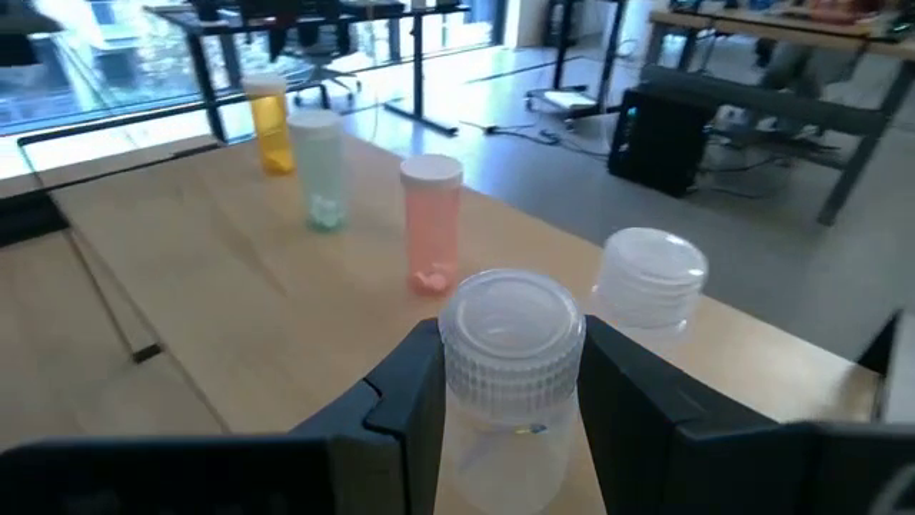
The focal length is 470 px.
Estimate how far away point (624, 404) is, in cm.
7.5
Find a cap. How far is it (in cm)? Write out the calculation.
Position in the image: (509, 319)
Endpoints: (511, 271), (511, 422)
Apparent size = 422 - 271 = 151 px
Real size ≈ 3.4 cm
Depth = focal length * real size / apparent size = 470 * 3.4 / 151 = 10.6 cm
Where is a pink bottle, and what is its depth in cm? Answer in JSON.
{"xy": [431, 172], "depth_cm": 18.7}
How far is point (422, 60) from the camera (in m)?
3.201
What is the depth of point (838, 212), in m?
2.553
